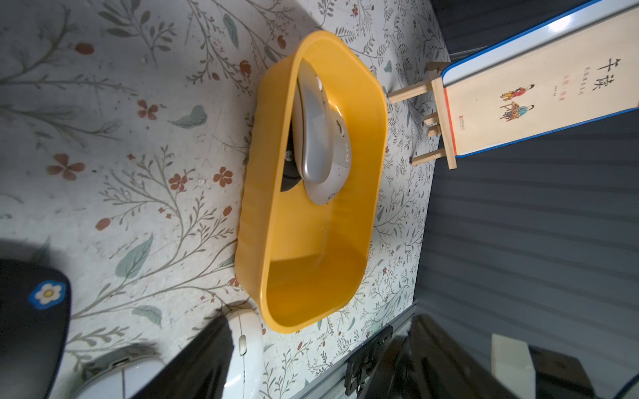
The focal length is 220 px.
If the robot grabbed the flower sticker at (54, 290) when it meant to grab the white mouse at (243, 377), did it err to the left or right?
Left.
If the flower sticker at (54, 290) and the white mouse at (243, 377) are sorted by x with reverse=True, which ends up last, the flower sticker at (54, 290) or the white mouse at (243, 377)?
The flower sticker.
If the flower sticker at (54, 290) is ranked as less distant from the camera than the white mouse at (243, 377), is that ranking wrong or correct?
Correct.
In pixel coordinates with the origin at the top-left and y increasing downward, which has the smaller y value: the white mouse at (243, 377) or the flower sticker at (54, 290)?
The flower sticker.
